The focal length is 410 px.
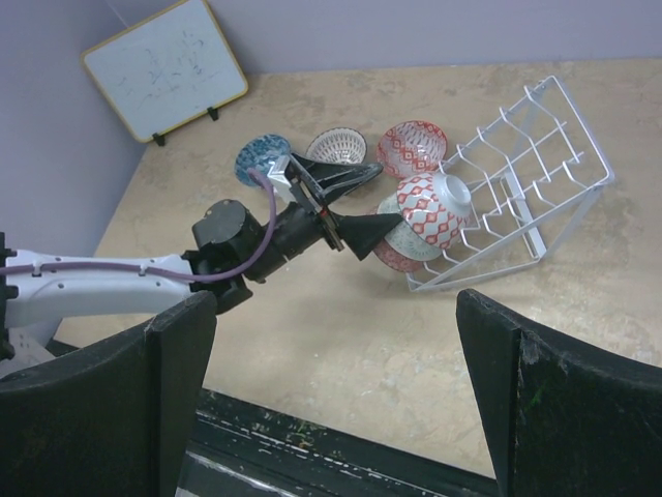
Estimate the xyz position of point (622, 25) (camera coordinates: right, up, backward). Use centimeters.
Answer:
(45.8, 36.8, -64.7)

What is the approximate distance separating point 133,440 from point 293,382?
0.571 m

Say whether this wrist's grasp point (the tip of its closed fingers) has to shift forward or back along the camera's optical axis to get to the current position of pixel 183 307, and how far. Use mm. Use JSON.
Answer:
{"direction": "back", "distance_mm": 25}

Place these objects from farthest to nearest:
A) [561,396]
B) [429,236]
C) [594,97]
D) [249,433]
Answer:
[594,97], [249,433], [429,236], [561,396]

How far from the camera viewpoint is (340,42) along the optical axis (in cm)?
83.1

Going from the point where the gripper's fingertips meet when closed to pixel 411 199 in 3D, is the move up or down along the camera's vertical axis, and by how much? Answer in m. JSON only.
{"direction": "up", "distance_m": 0.086}

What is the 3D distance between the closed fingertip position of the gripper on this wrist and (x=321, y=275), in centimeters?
55.0

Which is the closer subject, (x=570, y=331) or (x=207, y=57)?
(x=570, y=331)

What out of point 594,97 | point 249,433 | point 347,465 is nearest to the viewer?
point 347,465

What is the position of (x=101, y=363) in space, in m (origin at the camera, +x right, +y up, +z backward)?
(-0.048, -0.022, -0.082)

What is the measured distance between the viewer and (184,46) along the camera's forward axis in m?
0.863

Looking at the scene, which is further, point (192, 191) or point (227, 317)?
point (192, 191)

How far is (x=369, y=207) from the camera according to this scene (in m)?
0.724

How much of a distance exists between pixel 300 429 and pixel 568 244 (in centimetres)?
48.3

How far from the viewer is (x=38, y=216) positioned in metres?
0.808

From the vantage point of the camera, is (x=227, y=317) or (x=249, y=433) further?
(x=227, y=317)

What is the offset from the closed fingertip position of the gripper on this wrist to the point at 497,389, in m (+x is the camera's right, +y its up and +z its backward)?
(0.045, -0.021, 0.039)

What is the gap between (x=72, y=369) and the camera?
0.079m

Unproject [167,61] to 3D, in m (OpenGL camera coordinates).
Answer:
(-0.372, 0.418, -0.874)

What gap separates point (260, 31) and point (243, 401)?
0.742 metres

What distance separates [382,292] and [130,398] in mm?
576

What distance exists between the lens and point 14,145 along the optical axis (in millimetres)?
757

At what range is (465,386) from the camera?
562 millimetres

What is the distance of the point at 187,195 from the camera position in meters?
0.875

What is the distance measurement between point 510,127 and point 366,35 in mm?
338

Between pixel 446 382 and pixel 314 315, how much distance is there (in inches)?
9.08

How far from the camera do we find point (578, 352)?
86 mm
